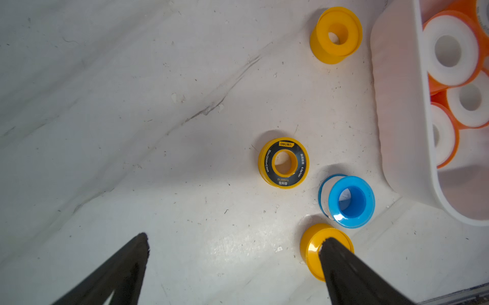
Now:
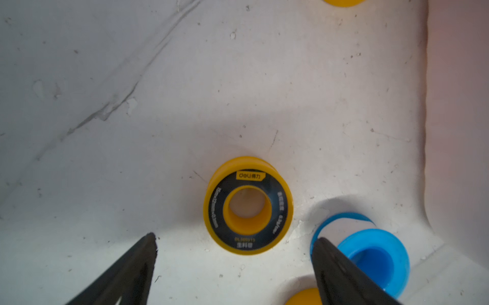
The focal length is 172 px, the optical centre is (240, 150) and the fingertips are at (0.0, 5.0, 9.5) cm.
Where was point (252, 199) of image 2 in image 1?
[284, 162]
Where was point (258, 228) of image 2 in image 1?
[290, 174]
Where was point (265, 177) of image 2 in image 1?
[294, 145]
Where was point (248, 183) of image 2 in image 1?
[285, 148]
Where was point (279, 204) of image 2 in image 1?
[301, 160]
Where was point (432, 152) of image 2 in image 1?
[382, 138]
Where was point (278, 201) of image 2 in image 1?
[301, 159]
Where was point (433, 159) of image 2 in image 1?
[383, 143]
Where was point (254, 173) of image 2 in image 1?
[288, 143]
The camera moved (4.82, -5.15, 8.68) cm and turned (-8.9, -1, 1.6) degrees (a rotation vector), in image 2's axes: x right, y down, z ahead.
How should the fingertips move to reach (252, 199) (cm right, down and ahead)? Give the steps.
Match in image 1: (284, 162)
Lens distortion: small
Without the rotation = (284, 162) rotated by (8.9, 1, -1.6) degrees = (287, 134)
Shift in y = 134 − 199 = -65 px
Pixels from centre = 134 − 150 = -16 px
Depth = (focal length × move down − pixels from centre × move ahead) / shift = (172 × (-5.15) − (-16) × 8.68) / (-65) = (-885.8 − (-138.88)) / (-65) = -746.92 / (-65) = 11.5 cm
Right of the camera ≈ 0.8 cm
Down from the camera ≈ 3.1 cm
Offset = (right, down, depth) − fingertips = (0.8, 3.1, 11.5) − (0.0, 5.0, 9.5) = (0.8, -1.9, 2.0) cm
Between the fingers? no
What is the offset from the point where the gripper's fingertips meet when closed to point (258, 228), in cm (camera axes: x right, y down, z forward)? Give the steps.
Match in image 1: (290, 174)
Lens distortion: small
Without the rotation = (290, 174) rotated by (8.9, 1, -1.6) degrees = (293, 146)
Shift in y = 146 − 228 = -82 px
Pixels from centre = 146 − 150 = -4 px
Depth = (focal length × move down − pixels from centre × move ahead) / shift = (172 × (-5.15) − (-4) × 8.68) / (-82) = (-885.8 − (-34.72)) / (-82) = -851.08 / (-82) = 10.4 cm
Right of the camera ≈ 1.1 cm
Down from the camera ≈ 4.4 cm
Offset = (right, down, depth) − fingertips = (1.1, 4.4, 10.4) − (0.0, 5.0, 9.5) = (1.1, -0.6, 0.9) cm
Between the fingers? maybe
